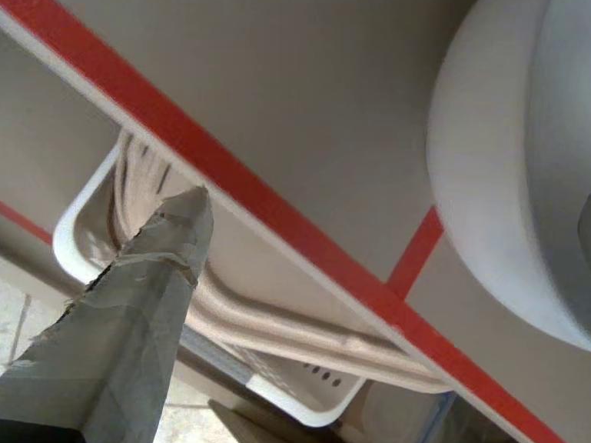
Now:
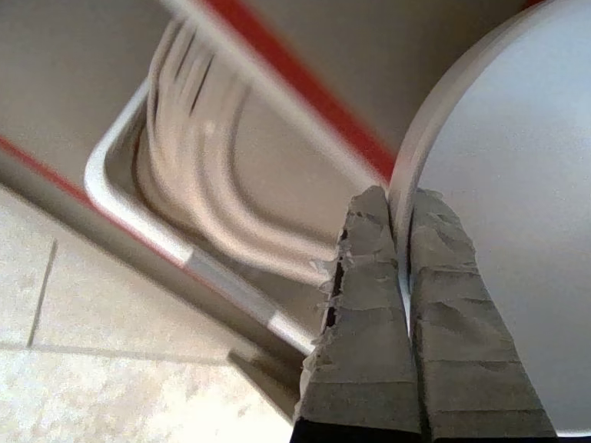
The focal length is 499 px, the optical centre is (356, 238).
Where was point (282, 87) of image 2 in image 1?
[241, 208]
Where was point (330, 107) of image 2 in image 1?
[294, 224]
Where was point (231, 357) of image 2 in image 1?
[211, 404]
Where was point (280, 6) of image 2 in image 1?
[237, 128]
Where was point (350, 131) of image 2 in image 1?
[316, 247]
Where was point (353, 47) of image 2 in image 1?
[318, 161]
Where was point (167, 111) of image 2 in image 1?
[133, 190]
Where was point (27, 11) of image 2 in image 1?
[2, 58]
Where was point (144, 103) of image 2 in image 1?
[116, 164]
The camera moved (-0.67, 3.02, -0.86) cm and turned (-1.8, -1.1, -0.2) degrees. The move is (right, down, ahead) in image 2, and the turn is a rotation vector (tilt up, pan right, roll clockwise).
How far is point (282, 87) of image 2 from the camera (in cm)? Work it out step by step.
Same point in image 1: (241, 208)
Lens distortion: small
Without the rotation = (241, 208) rotated by (1.8, 1.1, 0.2) degrees = (251, 192)
Shift in y = 192 − 87 = 105 px
Pixels from centre = 192 − 238 = -46 px
Depth = (focal length × move down − pixels from centre × move ahead) / shift = (499 × 3.02 − (-46) × (-0.86)) / 105 = (1506.98 − 39.56) / 105 = 1467.42 / 105 = 14.0 cm
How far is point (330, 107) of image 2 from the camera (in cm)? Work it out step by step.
Same point in image 1: (294, 224)
Lens distortion: small
Without the rotation = (294, 224) rotated by (1.8, 1.1, 0.2) degrees = (304, 208)
Shift in y = 208 − 107 = 101 px
Pixels from centre = 208 − 238 = -30 px
Depth = (focal length × move down − pixels from centre × move ahead) / shift = (499 × 3.02 − (-30) × (-0.86)) / 101 = (1506.98 − 25.8) / 101 = 1481.18 / 101 = 14.7 cm
